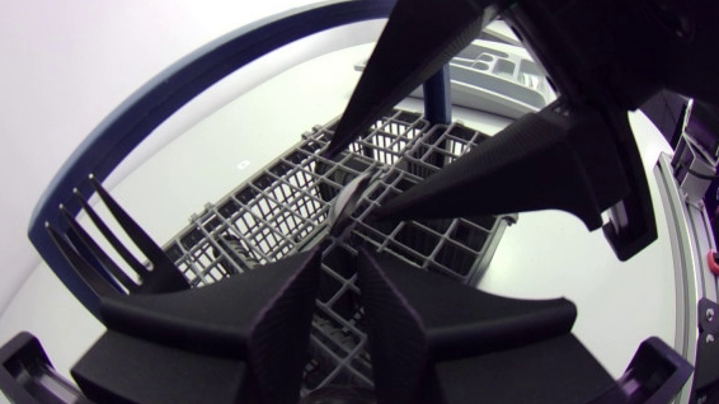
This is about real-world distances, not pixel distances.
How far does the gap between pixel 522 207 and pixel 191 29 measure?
68.1cm

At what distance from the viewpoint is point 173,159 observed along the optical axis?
45.7cm

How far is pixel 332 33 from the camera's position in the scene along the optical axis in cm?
83.5

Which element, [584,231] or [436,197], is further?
[584,231]

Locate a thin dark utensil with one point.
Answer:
[349, 205]

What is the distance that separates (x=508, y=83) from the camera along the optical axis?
0.431 metres

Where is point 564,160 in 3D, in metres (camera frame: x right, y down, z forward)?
(0.054, -0.010, 0.061)

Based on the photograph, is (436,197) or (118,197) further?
(118,197)

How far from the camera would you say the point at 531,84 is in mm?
501

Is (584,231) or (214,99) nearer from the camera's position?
(584,231)

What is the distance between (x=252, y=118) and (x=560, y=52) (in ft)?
1.796

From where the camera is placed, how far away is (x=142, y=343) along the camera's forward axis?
0.113ft

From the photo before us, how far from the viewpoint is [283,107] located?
53.4cm

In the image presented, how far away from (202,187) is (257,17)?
0.498 meters

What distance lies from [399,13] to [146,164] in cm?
59.4

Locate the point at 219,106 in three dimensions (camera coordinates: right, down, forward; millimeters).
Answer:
(-337, -230, 608)

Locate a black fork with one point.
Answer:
[104,230]

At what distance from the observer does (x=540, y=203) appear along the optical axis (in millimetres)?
71

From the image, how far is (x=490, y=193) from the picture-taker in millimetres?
78

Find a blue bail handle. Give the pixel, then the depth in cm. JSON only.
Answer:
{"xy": [200, 78], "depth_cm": 6.6}
